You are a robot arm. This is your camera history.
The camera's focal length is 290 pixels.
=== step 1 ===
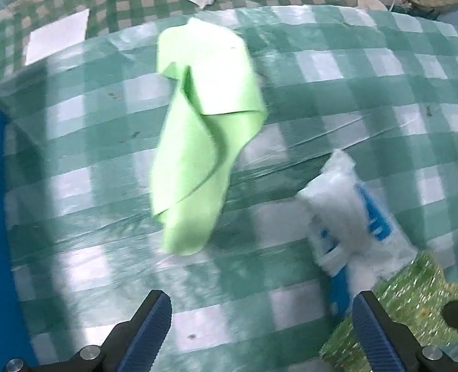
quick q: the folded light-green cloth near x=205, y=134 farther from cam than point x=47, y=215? No
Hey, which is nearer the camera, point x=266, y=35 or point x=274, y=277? Point x=274, y=277
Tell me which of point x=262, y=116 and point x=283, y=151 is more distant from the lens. Point x=283, y=151
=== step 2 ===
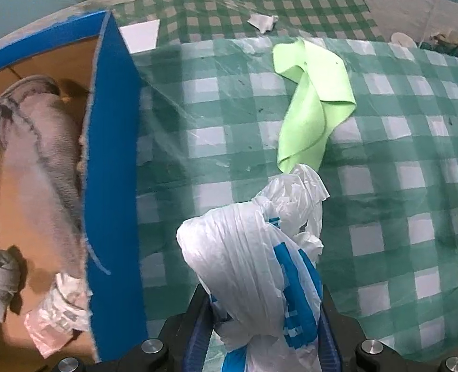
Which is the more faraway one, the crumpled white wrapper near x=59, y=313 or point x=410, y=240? Point x=410, y=240
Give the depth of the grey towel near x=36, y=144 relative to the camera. Roughly 153 mm
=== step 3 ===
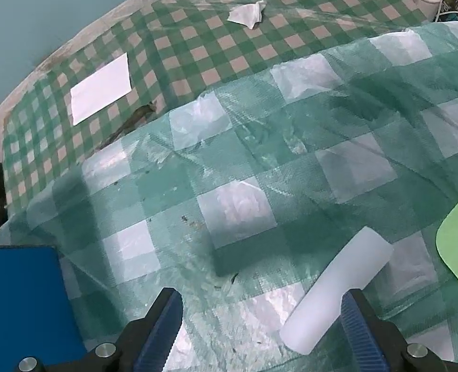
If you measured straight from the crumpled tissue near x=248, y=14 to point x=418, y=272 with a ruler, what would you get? Roughly 593 mm
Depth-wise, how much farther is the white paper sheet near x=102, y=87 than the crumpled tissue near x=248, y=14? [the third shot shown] Roughly 89 mm
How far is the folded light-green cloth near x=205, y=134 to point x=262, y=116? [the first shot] Roughly 35 mm
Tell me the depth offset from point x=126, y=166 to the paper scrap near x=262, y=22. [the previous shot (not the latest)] Roughly 478 mm
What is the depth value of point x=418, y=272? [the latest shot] Roughly 122 mm
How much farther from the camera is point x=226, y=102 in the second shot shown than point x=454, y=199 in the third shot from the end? 84 mm
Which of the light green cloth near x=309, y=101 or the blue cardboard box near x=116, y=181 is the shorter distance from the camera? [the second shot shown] The blue cardboard box
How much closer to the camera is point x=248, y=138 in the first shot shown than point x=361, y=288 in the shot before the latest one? 50 mm
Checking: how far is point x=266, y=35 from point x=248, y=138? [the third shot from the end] Roughly 98 mm
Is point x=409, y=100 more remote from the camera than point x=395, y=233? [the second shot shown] Yes
